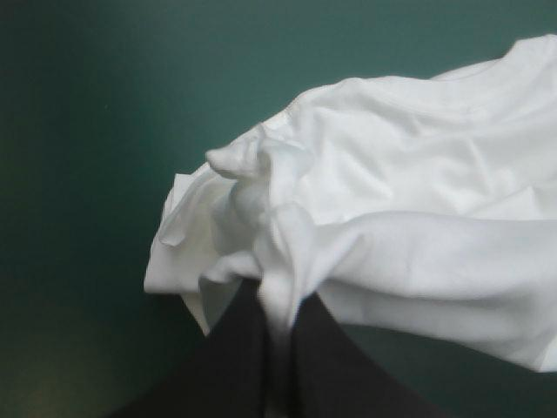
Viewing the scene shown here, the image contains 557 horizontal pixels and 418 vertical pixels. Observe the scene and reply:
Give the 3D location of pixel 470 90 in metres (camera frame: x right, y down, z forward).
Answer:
(0.143, -0.071, 0.319)

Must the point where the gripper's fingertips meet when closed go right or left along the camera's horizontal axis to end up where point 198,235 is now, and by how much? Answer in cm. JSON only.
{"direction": "left", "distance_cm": 5.0}

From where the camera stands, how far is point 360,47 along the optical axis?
334mm

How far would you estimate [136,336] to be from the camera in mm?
275

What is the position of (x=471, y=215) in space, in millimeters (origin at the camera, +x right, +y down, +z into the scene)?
(132, 19, 293)

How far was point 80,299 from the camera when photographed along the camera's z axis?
27.6 cm

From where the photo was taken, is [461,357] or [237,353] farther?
[461,357]

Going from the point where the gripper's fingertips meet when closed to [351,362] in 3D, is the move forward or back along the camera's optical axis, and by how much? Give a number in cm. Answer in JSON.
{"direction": "back", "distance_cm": 4.6}

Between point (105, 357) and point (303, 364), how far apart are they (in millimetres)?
238

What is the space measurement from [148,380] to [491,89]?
0.310 meters

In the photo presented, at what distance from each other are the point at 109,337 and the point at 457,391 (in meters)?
0.231

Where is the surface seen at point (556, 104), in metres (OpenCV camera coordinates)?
(0.206, -0.061, 0.319)

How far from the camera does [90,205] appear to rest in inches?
11.35

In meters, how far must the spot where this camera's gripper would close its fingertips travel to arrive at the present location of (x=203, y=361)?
0.048

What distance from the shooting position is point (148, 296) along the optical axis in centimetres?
28.1

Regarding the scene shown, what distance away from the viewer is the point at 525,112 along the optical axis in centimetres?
31.7

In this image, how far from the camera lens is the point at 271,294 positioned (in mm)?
99

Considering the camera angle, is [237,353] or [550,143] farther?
[550,143]

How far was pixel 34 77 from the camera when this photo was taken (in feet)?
0.989

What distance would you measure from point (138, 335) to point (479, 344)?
8.73 inches

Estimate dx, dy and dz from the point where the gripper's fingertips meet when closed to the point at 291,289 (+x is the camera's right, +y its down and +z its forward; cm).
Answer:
(0.2, -0.7, -1.8)

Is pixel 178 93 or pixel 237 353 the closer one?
pixel 237 353

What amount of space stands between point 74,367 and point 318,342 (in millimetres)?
243

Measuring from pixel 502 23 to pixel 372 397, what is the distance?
1.221 feet

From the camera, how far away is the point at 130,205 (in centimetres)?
29.2
